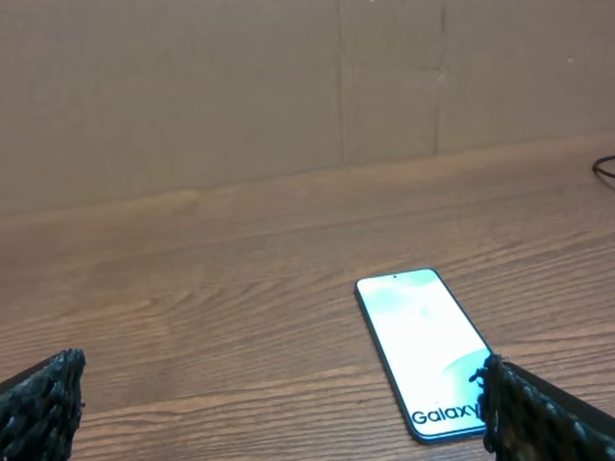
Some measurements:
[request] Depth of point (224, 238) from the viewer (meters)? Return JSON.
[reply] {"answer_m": 0.476}
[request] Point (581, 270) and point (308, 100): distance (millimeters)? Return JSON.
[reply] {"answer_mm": 384}
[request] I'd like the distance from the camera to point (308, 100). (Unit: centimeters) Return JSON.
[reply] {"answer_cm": 58.3}
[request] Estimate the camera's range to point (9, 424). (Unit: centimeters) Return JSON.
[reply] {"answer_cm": 7.0}
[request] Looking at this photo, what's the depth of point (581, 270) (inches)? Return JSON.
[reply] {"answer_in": 15.0}
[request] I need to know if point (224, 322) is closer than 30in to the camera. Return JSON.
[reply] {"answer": true}
